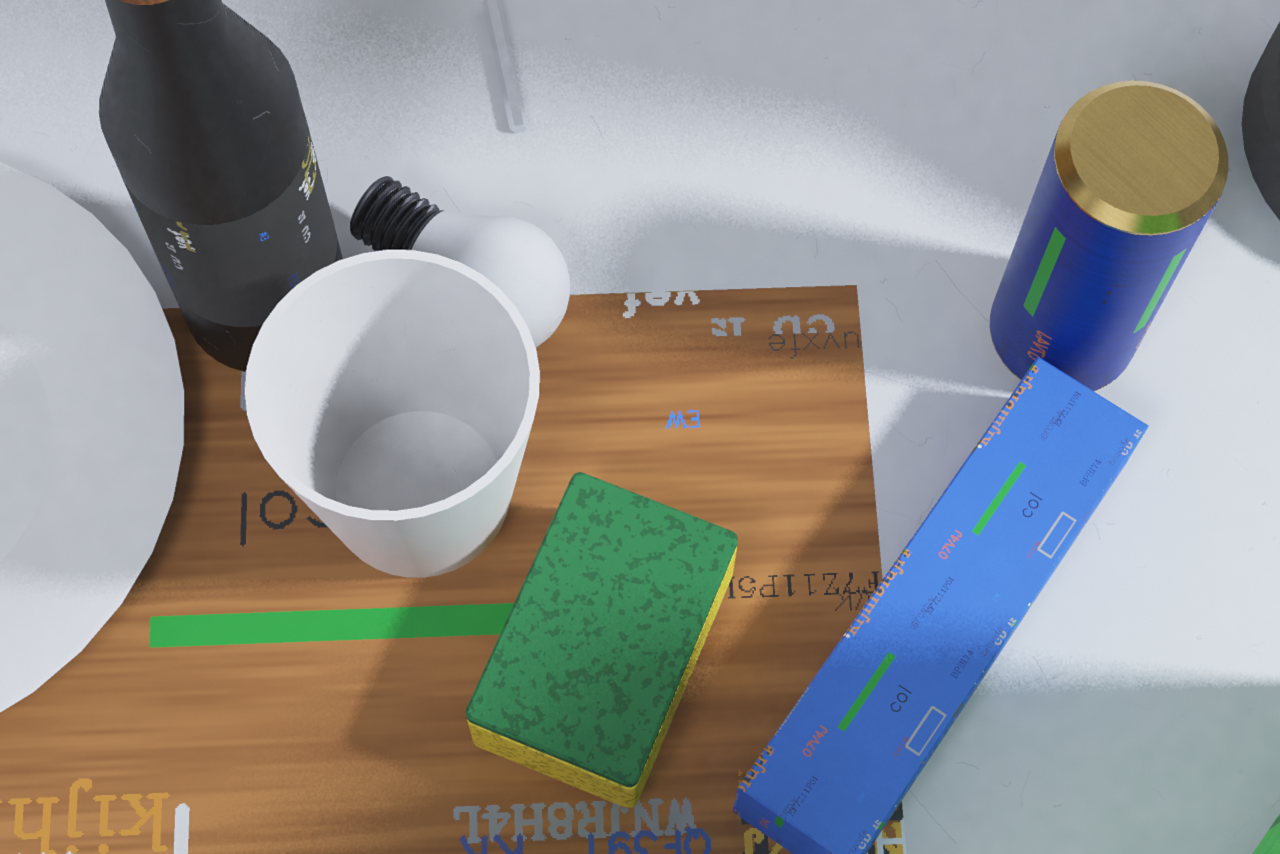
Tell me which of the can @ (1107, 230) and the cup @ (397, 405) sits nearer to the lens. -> The can is closer.
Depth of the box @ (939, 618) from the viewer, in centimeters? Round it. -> Depth: 70 centimeters.
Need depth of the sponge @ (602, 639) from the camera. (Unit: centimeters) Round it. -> It's 70 centimeters away.
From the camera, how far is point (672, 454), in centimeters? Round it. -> Close to 76 centimeters.
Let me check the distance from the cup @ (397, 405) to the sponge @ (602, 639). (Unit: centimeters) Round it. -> Somewhere around 12 centimeters.
